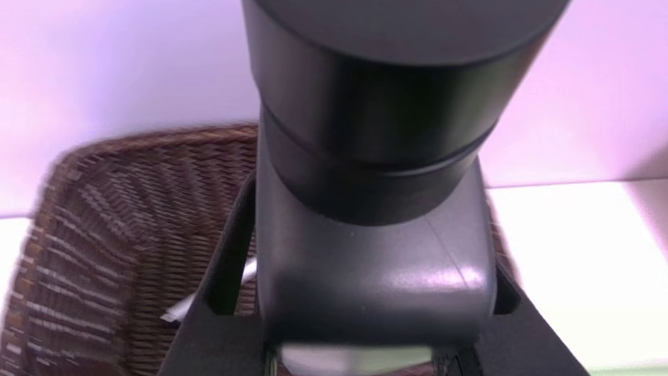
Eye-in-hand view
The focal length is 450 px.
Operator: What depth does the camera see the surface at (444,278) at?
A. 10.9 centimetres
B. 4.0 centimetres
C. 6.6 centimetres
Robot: C
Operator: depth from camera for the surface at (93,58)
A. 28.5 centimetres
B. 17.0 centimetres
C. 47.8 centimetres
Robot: A
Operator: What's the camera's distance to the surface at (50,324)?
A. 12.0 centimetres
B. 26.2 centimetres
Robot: B
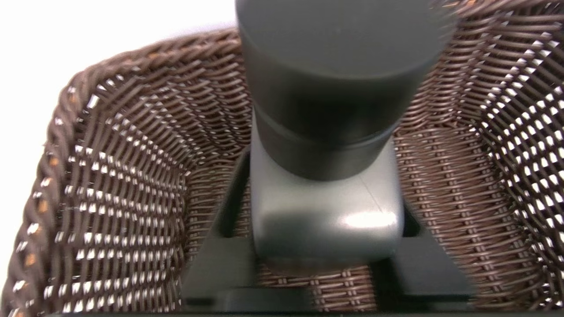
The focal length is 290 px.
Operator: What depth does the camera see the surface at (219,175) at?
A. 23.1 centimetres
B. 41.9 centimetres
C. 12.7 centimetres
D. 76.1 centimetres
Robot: A
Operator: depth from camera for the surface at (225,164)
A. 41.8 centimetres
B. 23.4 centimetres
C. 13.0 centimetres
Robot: B
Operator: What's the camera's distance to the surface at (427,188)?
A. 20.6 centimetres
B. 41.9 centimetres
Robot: A
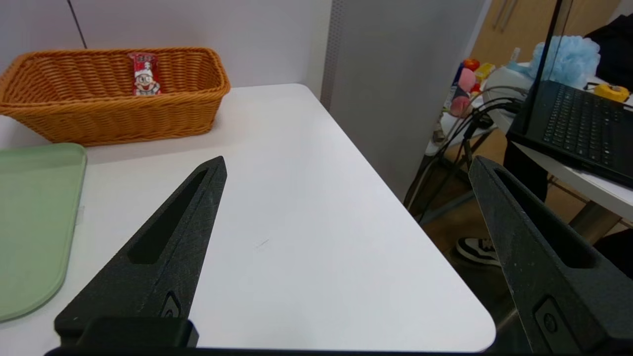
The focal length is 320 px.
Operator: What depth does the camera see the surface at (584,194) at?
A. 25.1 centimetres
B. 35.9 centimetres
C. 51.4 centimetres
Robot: C
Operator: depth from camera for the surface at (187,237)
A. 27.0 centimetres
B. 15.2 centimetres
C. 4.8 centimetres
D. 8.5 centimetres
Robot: D
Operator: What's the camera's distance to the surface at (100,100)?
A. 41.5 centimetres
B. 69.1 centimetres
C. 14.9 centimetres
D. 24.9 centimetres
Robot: A
